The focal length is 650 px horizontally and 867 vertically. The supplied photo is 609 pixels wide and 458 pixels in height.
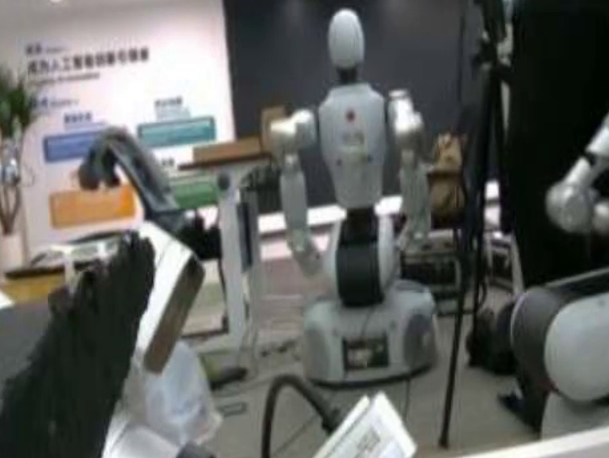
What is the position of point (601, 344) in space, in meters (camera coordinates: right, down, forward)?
(0.527, 0.152, 1.089)

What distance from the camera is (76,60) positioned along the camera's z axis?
19.899ft

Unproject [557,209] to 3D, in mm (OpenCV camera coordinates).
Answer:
(579, -34, 1422)

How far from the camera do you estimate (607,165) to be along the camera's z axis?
4.643ft

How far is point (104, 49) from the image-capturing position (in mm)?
6054

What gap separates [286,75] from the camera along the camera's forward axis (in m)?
5.971

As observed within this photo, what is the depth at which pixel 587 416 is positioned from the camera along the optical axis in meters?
1.164

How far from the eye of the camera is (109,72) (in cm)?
604.3

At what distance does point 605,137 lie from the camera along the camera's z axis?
4.668 ft

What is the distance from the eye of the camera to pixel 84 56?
6063 millimetres

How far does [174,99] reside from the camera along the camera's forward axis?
236.47 inches
